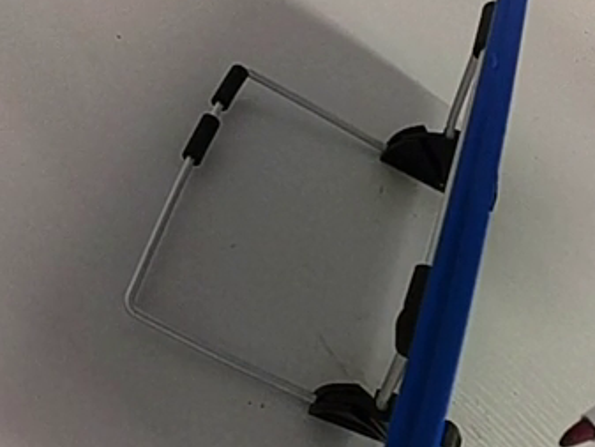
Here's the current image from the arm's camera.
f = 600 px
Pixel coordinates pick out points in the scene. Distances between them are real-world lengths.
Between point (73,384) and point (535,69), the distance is 40 cm.
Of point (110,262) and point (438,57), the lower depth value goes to point (110,262).
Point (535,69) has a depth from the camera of 45 cm.
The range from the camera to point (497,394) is 30 cm.
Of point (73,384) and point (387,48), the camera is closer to point (73,384).
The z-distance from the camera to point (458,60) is 42 cm.
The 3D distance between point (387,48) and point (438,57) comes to 4 cm.
